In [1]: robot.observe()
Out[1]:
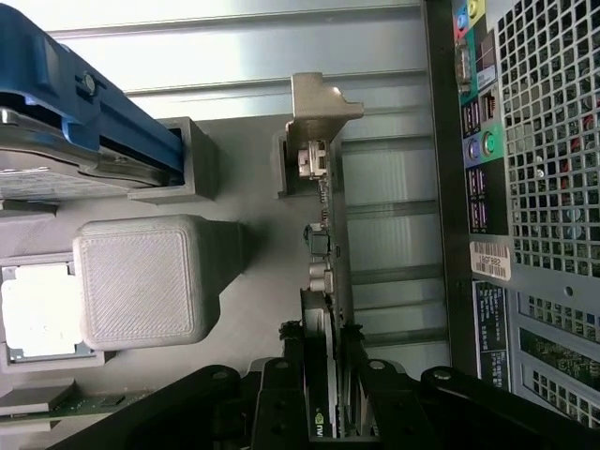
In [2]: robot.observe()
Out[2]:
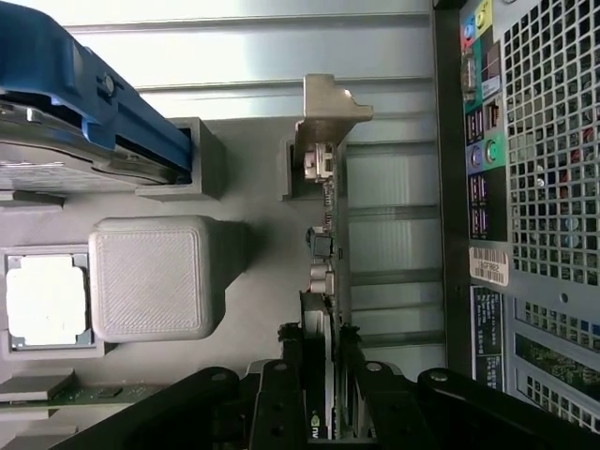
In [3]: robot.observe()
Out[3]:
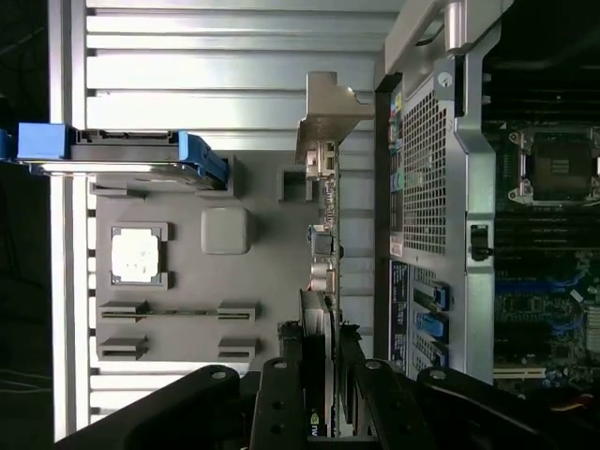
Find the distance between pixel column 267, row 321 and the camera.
Approx. 0.364 m
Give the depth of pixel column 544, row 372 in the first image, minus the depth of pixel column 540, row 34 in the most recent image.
-0.107 m
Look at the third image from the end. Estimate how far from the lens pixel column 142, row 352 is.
Approx. 0.217 m
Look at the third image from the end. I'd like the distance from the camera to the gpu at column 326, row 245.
Approx. 0.150 m
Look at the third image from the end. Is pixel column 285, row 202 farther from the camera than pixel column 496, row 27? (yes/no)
Yes
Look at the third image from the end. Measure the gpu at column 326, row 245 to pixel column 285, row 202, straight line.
Approx. 0.076 m
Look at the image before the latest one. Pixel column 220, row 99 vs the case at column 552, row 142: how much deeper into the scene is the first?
Approx. 0.083 m
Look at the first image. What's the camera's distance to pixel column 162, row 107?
Approx. 0.223 m
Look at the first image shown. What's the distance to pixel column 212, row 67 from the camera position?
Approx. 0.222 m
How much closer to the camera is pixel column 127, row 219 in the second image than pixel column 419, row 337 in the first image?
0.143 m
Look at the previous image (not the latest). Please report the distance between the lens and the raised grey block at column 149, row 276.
Approx. 0.081 m
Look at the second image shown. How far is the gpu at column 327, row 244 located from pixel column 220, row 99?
Approx. 0.128 m
